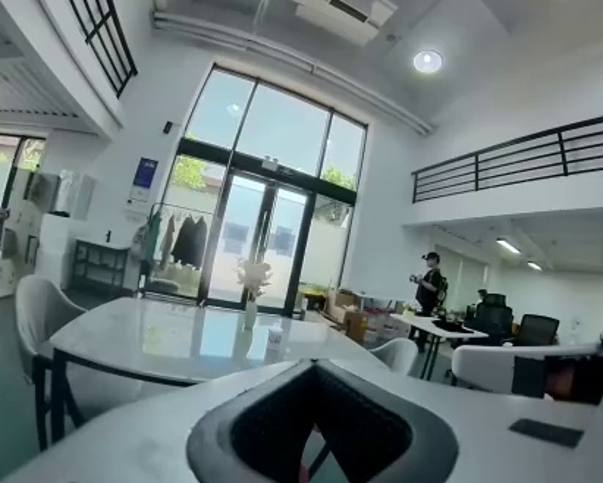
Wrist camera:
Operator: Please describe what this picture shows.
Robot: The picture shows a bright, high-ceilinged indoor space with a glossy white table holding a vase of flowers, tall windows and glass doors behind it, a rack of hanging clothes, and a person in dark clothing standing near desks and office chairs on the right.
Operator: The blue sign @ (144, 178) vs point (254, 128), which is nearer the lens? Reply in plain English.
Robot: Comparing the blue sign @ (144, 178) and point (254, 128), the smaller distance from the camera belongs to the blue sign @ (144, 178).
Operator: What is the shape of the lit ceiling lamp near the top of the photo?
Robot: The lit ceiling lamp appears round.
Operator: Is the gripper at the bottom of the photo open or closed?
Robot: The gripper's tips appear to meet, so it is closed.
Operator: Tell me if point (107, 241) is beyond 6 m from the camera. Return a boolean.
Robot: False
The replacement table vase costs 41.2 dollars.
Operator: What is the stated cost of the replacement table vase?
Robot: The stated cost of the replacement table vase is 41.2 dollars.
